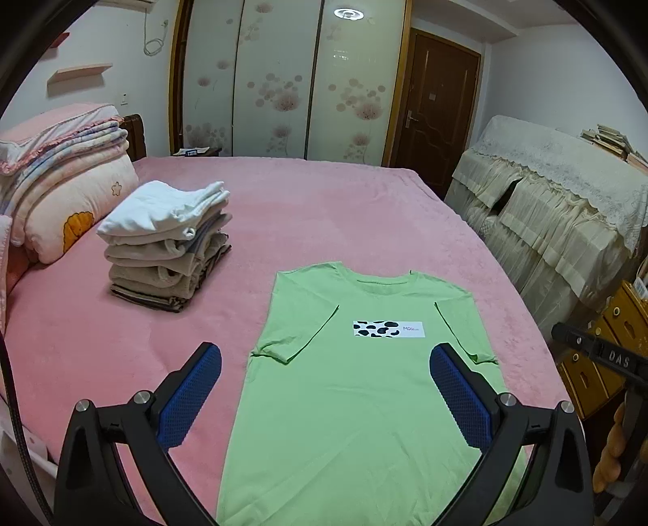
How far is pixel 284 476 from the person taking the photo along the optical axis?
0.766 feet

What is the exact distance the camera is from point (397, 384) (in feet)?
1.17

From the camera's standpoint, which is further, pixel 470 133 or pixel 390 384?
pixel 470 133

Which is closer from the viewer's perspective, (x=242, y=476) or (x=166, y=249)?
(x=242, y=476)

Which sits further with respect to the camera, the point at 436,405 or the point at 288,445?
the point at 436,405

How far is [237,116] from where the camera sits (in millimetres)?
1827

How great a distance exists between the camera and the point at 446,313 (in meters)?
0.48

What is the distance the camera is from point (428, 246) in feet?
2.30

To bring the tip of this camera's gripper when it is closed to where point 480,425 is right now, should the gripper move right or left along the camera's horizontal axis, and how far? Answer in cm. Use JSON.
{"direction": "right", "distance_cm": 5.2}

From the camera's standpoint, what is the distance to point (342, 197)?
3.151ft

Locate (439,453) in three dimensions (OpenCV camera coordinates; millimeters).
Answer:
(167, 257, 260)

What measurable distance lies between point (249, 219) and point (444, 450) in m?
0.78

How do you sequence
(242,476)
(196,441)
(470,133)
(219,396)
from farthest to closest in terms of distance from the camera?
(470,133) → (219,396) → (196,441) → (242,476)

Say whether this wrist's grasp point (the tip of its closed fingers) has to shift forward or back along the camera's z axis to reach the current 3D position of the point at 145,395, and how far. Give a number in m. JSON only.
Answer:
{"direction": "back", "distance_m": 0.068}

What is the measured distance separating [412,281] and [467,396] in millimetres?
506

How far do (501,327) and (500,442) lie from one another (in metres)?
0.56

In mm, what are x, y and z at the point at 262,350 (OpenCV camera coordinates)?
(-98, 122, 382)

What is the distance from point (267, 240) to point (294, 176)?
641 millimetres

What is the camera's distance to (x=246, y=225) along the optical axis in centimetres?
72.7

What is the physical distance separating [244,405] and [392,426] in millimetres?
214

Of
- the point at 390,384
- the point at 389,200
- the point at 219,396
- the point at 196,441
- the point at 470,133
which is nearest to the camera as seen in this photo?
the point at 196,441

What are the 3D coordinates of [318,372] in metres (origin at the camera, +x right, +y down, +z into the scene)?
(-0.007, 0.152, 0.367)

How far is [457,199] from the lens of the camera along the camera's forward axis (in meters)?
1.67

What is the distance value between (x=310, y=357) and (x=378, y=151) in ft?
6.90

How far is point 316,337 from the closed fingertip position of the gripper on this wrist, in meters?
0.30

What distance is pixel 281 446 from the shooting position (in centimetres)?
26.7

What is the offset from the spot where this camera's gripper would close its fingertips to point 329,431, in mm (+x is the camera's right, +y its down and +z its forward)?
(9, 178, 161)
